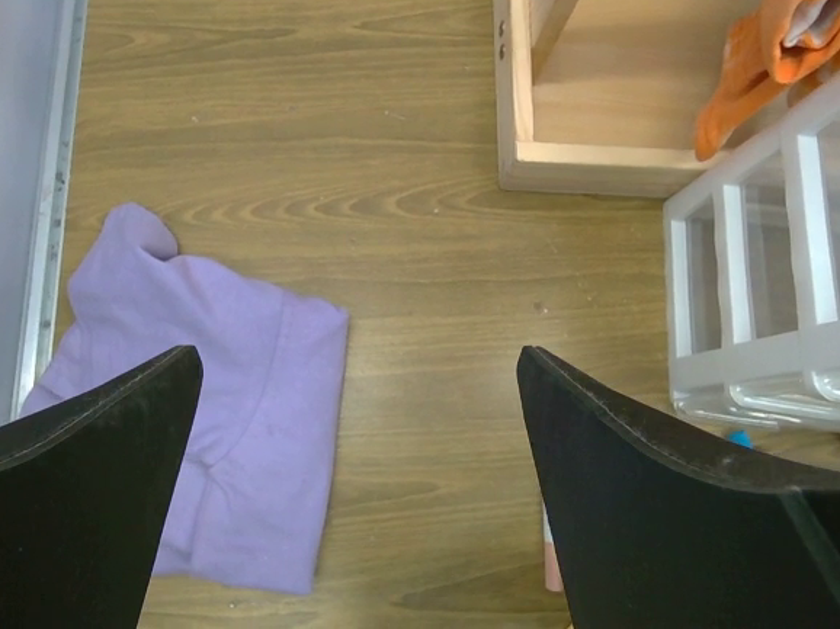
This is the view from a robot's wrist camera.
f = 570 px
Input: Could you work out how far sideways the hand must move to line up with the purple cloth near 247,513? Use centimeters. Return JSON. Use signs: + is right.
Output: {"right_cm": -7.7}
Input: What forward advance puts the fingertips level with the purple cloth near 247,513? Use centimeters. Return JSON.
Output: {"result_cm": 3.8}
